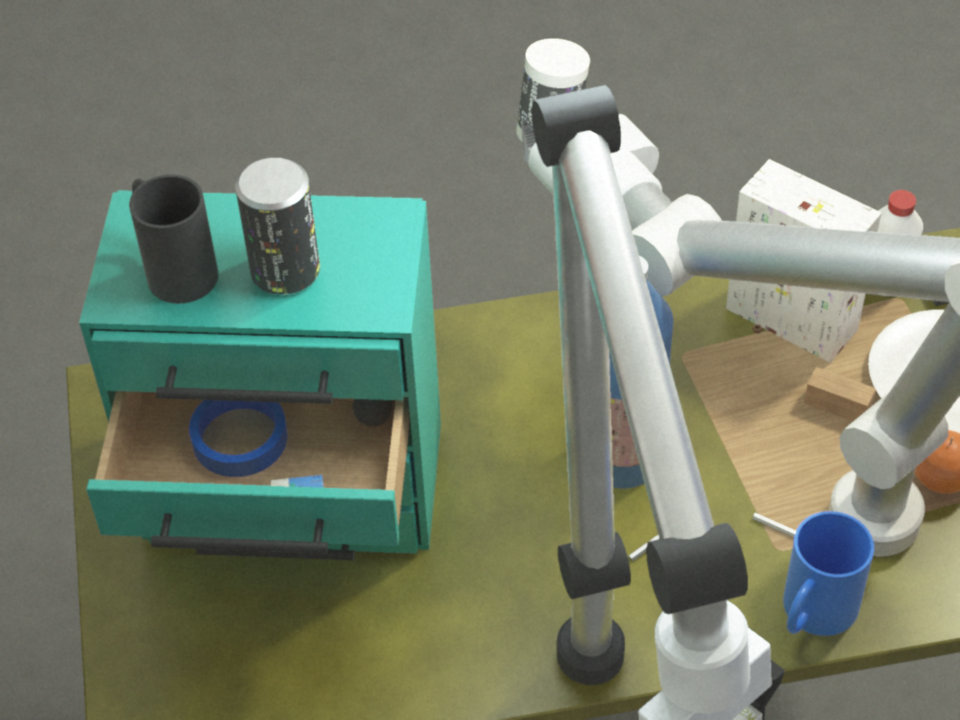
(1) Taking 100 cm as the threshold, is pixel <813, 400> beyond it from the camera? Write 1 for yes and 0 for no.
Solution: 1
(2) Taking 100 cm as the threshold, is the ball at <372, 411> beyond it from the camera? Write 1 for yes and 0 for no.
Solution: 1
(3) Taking 260 cm as the threshold, is the block at <838, 394> beyond it from the camera? Write 1 for yes and 0 for no.
Solution: 0
(4) Taking 400 cm as the threshold, is the mug at <820, 591> beyond it from the camera? Write 1 for yes and 0 for no.
Solution: 0
(5) Taking 75 cm as the threshold, is pixel <306, 292> beyond it from the camera? Write 1 for yes and 0 for no.
Solution: 1
